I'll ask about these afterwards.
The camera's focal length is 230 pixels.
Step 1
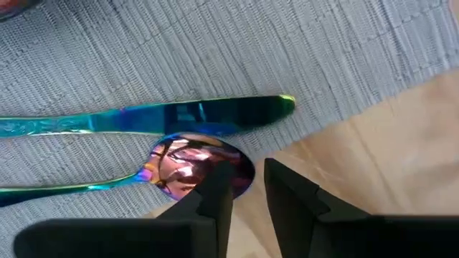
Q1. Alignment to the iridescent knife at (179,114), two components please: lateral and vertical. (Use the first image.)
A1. 0.037 m left, then 0.020 m up

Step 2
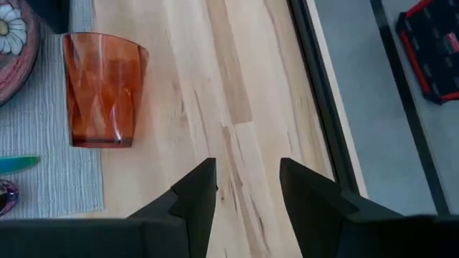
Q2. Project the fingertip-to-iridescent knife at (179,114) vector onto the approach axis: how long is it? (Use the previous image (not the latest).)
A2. 0.024 m

